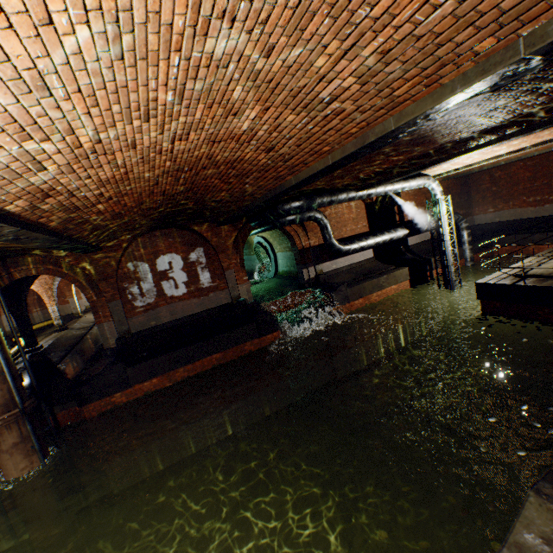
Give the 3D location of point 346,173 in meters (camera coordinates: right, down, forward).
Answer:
(2.21, -3.24, 8.69)

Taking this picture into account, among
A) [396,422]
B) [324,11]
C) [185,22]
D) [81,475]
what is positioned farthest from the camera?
[396,422]

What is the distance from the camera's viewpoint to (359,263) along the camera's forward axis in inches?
662

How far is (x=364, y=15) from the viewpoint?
6.15 feet

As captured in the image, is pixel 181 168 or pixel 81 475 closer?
pixel 181 168

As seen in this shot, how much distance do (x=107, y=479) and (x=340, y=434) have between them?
8.86 meters

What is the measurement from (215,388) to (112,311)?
5.31 metres

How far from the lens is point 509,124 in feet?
19.3

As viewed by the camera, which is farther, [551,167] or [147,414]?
[551,167]

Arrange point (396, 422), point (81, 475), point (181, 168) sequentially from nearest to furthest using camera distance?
point (181, 168) < point (81, 475) < point (396, 422)

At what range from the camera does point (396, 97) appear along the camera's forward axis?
2.86 meters

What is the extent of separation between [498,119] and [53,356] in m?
19.5

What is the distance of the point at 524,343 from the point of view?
9.52m

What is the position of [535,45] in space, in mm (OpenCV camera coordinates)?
(1925, -1719, 2057)

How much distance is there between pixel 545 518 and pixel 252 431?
10.8 m

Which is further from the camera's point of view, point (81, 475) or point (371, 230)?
point (371, 230)

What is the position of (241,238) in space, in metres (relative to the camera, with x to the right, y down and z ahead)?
(-1.73, -1.86, 13.68)

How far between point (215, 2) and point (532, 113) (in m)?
6.83

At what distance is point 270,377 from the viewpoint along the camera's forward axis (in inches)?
484

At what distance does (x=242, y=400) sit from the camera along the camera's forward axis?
11.8 m

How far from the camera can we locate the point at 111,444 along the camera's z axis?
9828mm

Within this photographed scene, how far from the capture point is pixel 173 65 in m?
2.03

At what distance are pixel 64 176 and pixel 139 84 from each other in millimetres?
1862
